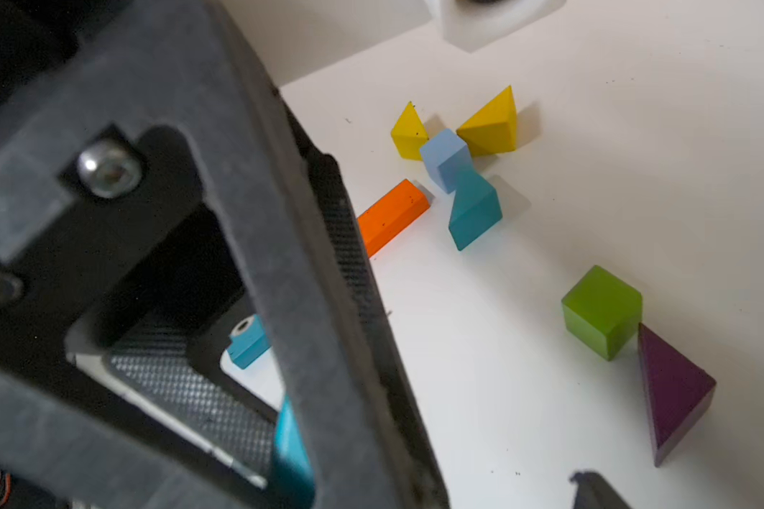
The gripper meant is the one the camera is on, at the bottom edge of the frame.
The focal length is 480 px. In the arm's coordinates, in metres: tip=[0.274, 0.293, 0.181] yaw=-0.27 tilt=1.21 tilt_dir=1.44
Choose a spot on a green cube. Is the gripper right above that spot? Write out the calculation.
Green cube: at (600, 304)
Spot straight below the gripper: (396, 504)
Gap right in the picture ≈ 0.063 m
Gap up in the picture ≈ 0.117 m
Picture right, in the arm's axes = (cos(yaw), sin(yaw)) = (cos(-0.27), sin(-0.27)) = (0.964, -0.267)
Picture up, in the arm's axes = (-sin(yaw), cos(yaw)) = (0.267, 0.964)
Move = gap right · picture right + gap up · picture up = 0.063 · (0.964, -0.267) + 0.117 · (0.267, 0.964) = (0.092, 0.096) m
Goal = tip + move = (0.274, 0.293) + (0.092, 0.096) = (0.366, 0.389) m
Distance to move = √(0.092² + 0.096²) = 0.133 m
Lined up (within 0.02 m)? 0.133 ≥ 0.02, so no
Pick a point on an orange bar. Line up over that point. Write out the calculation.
Orange bar: at (404, 203)
Spot straight below the gripper: (396, 504)
Gap right in the picture ≈ -0.051 m
Gap up in the picture ≈ 0.241 m
Picture right, in the arm's axes = (cos(yaw), sin(yaw)) = (cos(-0.27), sin(-0.27)) = (0.964, -0.267)
Picture up, in the arm's axes = (-sin(yaw), cos(yaw)) = (0.267, 0.964)
Move = gap right · picture right + gap up · picture up = -0.051 · (0.964, -0.267) + 0.241 · (0.267, 0.964) = (0.015, 0.246) m
Goal = tip + move = (0.274, 0.293) + (0.015, 0.246) = (0.289, 0.539) m
Distance to move = √(0.015² + 0.246²) = 0.246 m
Lined up already (within 0.02 m)? 0.246 ≥ 0.02, so no
